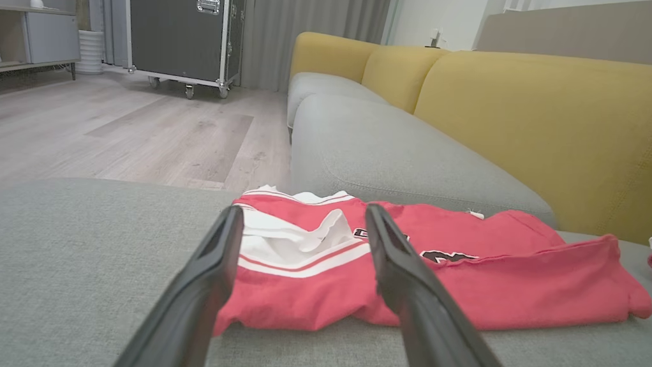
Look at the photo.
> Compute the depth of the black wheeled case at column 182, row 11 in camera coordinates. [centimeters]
about 218 centimeters
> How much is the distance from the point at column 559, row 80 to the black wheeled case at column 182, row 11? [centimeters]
about 234 centimeters
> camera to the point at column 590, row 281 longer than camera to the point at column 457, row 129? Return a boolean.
false
